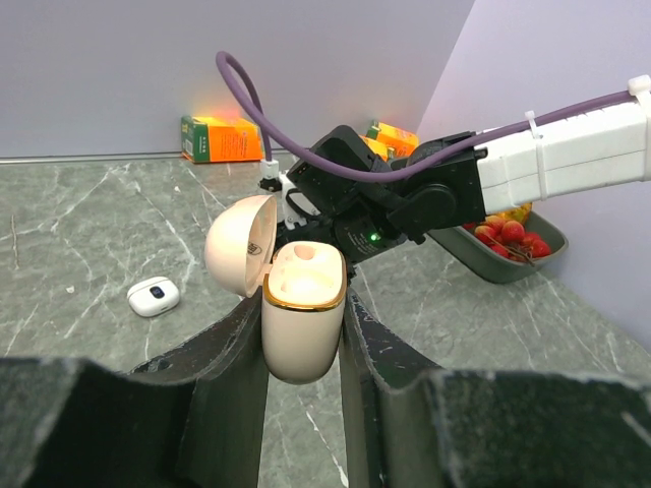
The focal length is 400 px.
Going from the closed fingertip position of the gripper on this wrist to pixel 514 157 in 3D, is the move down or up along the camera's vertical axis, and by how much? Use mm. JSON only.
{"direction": "up", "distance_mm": 86}

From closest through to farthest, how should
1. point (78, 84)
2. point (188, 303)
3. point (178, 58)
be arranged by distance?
point (188, 303)
point (78, 84)
point (178, 58)

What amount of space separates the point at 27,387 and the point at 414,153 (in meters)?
0.353

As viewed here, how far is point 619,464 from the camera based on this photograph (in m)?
0.030

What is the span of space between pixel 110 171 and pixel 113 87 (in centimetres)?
13.4

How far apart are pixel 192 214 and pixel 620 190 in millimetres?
738

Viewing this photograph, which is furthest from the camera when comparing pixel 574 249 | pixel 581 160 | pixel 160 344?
pixel 574 249

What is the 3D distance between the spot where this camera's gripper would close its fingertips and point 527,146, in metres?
0.236

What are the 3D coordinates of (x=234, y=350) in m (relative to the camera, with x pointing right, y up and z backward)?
(-0.019, -0.023, -0.086)

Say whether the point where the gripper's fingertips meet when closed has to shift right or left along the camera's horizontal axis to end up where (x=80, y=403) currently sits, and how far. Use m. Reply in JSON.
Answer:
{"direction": "left", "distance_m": 0.016}

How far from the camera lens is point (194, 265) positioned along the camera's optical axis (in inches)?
20.99

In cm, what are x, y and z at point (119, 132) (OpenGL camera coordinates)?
(-35.5, 19.8, -68.6)

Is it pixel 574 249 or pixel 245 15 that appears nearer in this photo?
pixel 245 15

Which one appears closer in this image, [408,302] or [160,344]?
[160,344]

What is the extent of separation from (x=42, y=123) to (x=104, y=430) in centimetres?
74.0

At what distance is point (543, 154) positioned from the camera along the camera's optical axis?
29.5 cm

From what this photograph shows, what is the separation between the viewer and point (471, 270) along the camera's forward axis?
706 mm

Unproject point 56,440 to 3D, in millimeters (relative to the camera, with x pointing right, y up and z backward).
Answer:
(-22, -16, -33)

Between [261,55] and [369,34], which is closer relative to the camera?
[261,55]

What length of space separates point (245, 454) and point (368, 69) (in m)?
0.889

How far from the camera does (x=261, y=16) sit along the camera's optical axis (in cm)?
67.7

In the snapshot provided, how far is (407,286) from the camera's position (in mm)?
624

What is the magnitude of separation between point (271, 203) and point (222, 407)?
76 mm

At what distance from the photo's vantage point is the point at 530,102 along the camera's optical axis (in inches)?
31.66

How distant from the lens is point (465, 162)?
30.8 centimetres

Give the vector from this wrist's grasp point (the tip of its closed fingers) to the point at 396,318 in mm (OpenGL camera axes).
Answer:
(107, -84, -411)

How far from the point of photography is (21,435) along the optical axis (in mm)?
31
